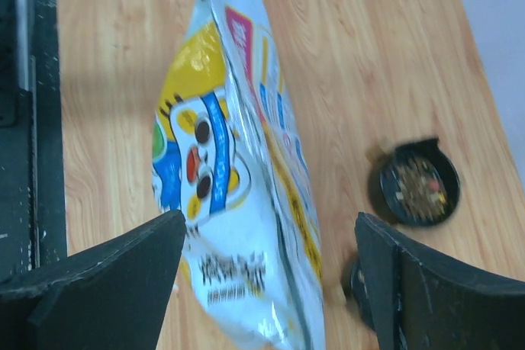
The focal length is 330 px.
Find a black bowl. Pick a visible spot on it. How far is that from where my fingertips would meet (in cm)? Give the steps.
Where the fingertips would meet: pixel (269, 220), depth: about 14.9 cm
Black bowl: pixel (422, 149), depth: about 48.7 cm
Forward = object depth - fingertip depth = 48.7 - 14.9 = 33.8 cm
Right of the fingertips: about 21.4 cm
Down from the fingertips: about -6.6 cm
Straight-line distance = sqrt(forward^2 + right^2 + down^2) = sqrt(33.8^2 + 21.4^2 + (-6.6)^2) = 40.5 cm
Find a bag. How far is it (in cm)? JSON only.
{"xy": [230, 171], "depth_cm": 24.4}
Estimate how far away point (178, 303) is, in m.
0.410
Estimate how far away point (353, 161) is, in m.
0.507
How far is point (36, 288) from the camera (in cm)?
6.5
